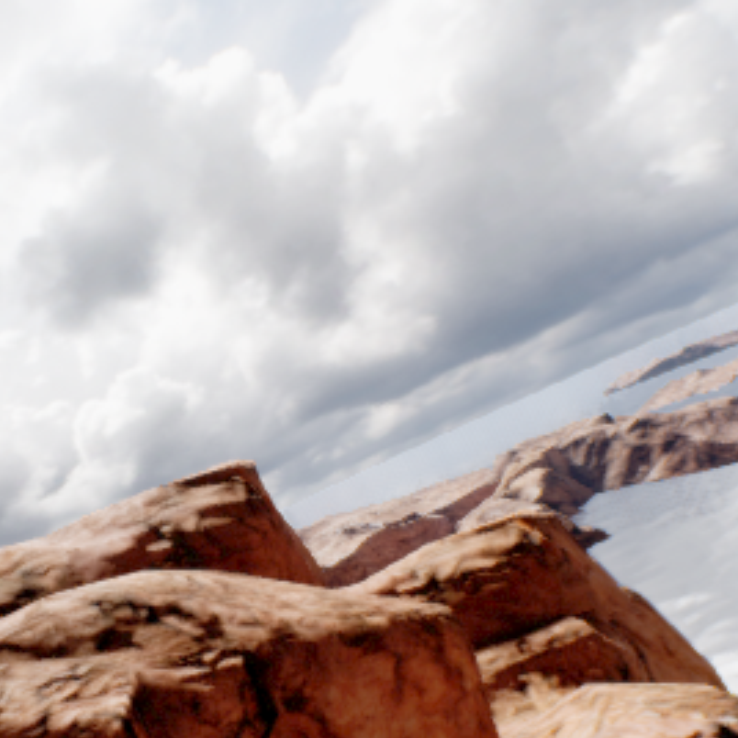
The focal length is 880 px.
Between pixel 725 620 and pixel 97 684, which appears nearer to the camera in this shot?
pixel 97 684

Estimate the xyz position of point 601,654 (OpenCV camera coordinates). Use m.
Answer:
(9.80, 12.86, 40.21)

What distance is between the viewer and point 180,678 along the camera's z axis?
63.5 feet

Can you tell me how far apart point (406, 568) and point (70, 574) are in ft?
78.6

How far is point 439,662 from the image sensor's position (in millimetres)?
25061

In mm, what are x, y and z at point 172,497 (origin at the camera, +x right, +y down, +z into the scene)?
(-7556, 5037, 32380)

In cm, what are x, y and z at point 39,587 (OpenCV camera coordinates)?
(-1015, 686, 2517)

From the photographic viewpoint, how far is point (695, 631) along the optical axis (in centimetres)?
7789

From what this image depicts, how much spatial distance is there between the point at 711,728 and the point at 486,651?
15.0 meters

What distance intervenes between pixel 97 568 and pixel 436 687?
1110 centimetres

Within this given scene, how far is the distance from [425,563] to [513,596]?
17.1 ft

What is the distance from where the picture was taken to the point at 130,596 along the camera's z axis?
22451mm

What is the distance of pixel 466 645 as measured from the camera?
2660 cm

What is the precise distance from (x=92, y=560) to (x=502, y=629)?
73.7ft

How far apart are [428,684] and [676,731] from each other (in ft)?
25.0

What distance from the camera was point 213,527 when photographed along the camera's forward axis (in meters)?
30.7

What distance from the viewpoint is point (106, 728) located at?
669 inches

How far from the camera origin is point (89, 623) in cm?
2111

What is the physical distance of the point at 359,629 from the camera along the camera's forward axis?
2407cm
